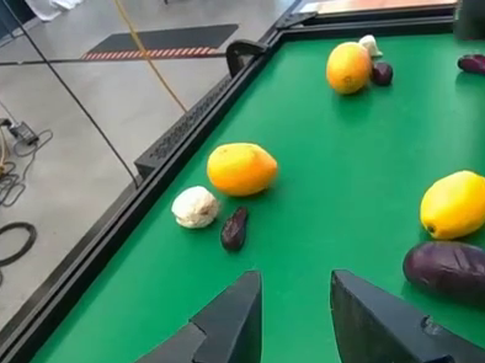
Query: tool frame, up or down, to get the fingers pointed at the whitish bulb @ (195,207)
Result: Move the gripper down.
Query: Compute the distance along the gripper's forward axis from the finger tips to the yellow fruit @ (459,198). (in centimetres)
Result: 21.3 cm more.
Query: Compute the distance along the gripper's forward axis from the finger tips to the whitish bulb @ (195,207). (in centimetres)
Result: 29.2 cm more.
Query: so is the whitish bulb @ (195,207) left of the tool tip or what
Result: Yes
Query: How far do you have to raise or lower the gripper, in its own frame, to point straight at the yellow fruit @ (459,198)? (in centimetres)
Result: The gripper should go 3.4 cm down.
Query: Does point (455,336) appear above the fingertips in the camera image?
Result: No.
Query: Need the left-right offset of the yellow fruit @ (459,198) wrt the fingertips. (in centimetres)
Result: 15.1 cm right, roughly.
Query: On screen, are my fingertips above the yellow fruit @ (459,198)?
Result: No.
